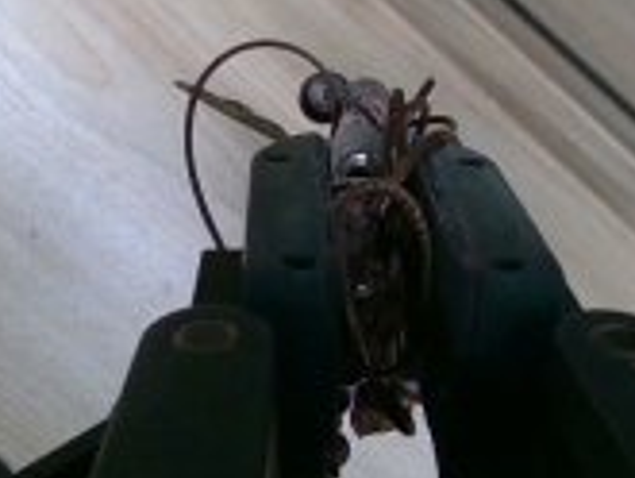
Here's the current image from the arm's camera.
The spot at (309, 387) lies at roughly 78 mm from the camera.
The spot at (463, 395) sits 80 mm from the camera.
The spot at (459, 59) is at a depth of 193 mm.
The spot at (113, 121) sits 195 mm from the camera.
The spot at (459, 59) and the spot at (309, 387) are 131 mm apart.
The 3D distance between the spot at (463, 395) and the spot at (382, 291) comes to 19 mm.
The distance from the spot at (113, 121) to the spot at (440, 221) is 126 mm.
